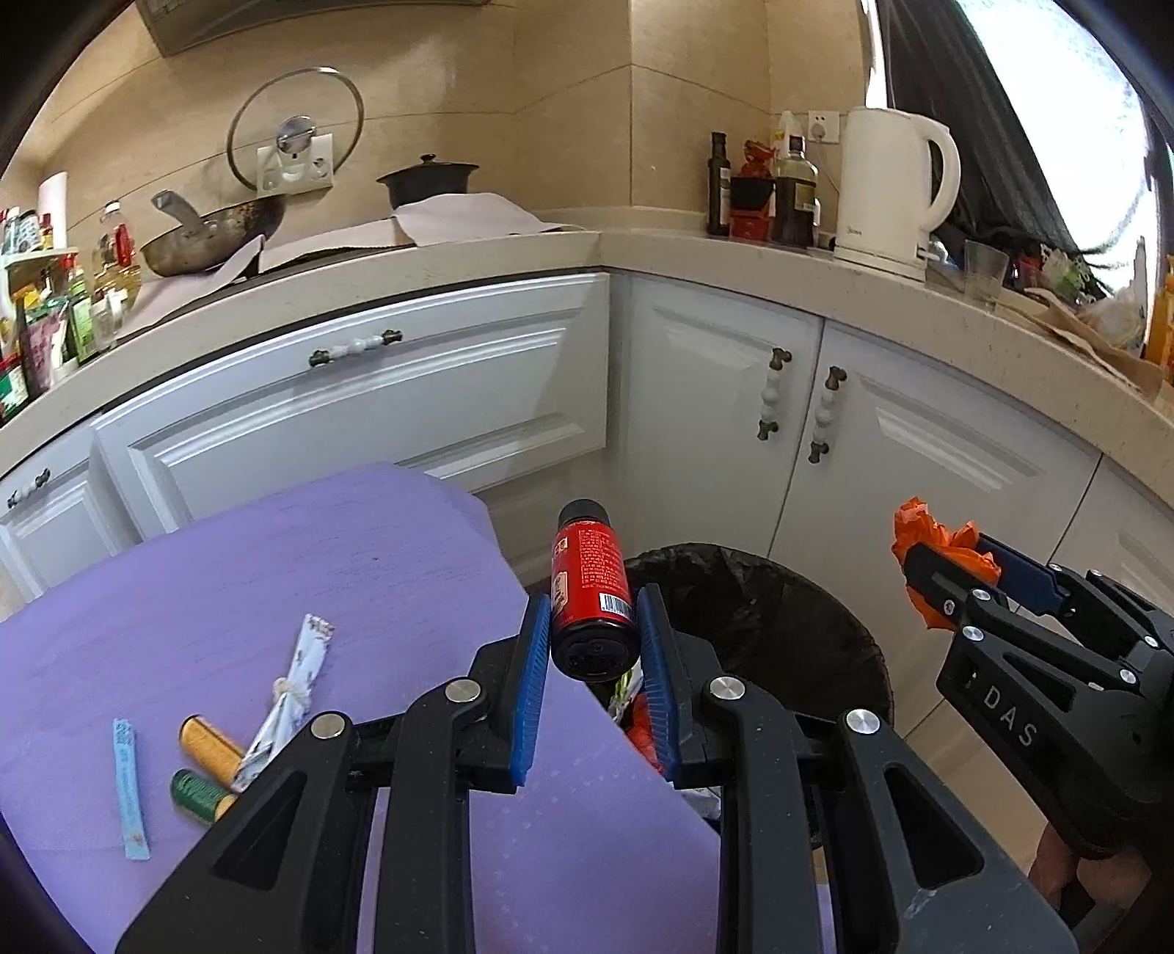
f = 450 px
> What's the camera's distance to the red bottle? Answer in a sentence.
Its depth is about 0.11 m.
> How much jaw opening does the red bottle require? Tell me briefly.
0.02 m, roughly.
